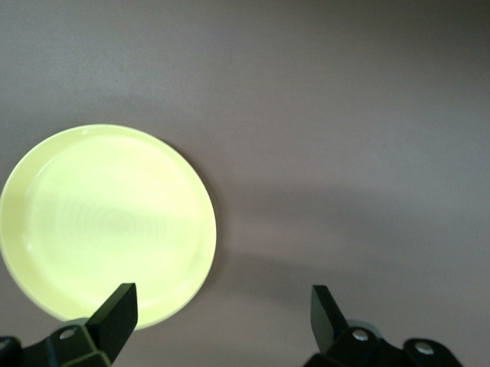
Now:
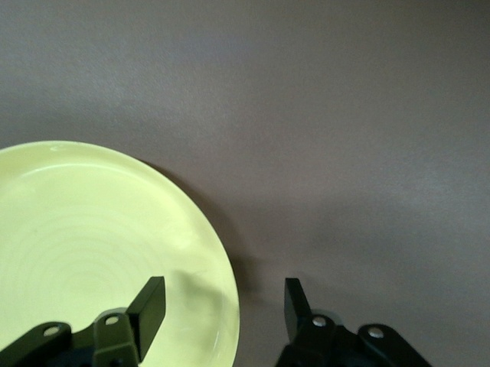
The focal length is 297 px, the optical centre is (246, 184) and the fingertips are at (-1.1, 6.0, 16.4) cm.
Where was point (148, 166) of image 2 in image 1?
[162, 142]
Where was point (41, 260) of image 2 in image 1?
[85, 204]
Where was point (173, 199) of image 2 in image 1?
[180, 168]
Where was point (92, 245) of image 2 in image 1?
[120, 192]
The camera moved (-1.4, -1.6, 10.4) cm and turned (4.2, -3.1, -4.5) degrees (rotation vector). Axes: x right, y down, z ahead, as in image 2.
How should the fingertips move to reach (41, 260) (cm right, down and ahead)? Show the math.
Match in image 1: (85, 204)
Lens distortion: small
Corrected for the turn = (85, 204) rotated by (-4.2, 3.1, 4.5) degrees = (102, 213)
Parallax in x = 102 - 41 = 61 px
Pixels from centre = 102 - 246 = -144 px
Depth = (focal length * move right - pixels from centre * move ahead) / parallax = (297 * (-1.4) - (-144) * 10.4) / 61 = (-415.8 - (-1497.6)) / 61 = 1081.8 / 61 = 17.7 cm
Right of the camera ≈ -12.4 cm
Down from the camera ≈ 4.6 cm
Offset = (right, down, depth) - fingertips = (-12.4, 4.6, 17.7) - (-1.1, 6.0, 16.4) = (-11.3, -1.4, 1.3) cm
Would closing now pinch that exact spot? no
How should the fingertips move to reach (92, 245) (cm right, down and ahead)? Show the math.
Match in image 1: (120, 192)
Lens distortion: small
Corrected for the turn = (120, 192) rotated by (-4.2, 3.1, 4.5) degrees = (137, 204)
Parallax in x = 137 - 92 = 45 px
Pixels from centre = 137 - 246 = -109 px
Depth = (focal length * move right - pixels from centre * move ahead) / parallax = (297 * (-1.4) - (-109) * 10.4) / 45 = (-415.8 - (-1133.6)) / 45 = 717.8 / 45 = 16.0 cm
Right of the camera ≈ -8.5 cm
Down from the camera ≈ 3.3 cm
Offset = (right, down, depth) - fingertips = (-8.5, 3.3, 16.0) - (-1.1, 6.0, 16.4) = (-7.4, -2.7, -0.4) cm
Would closing now pinch that exact spot? no
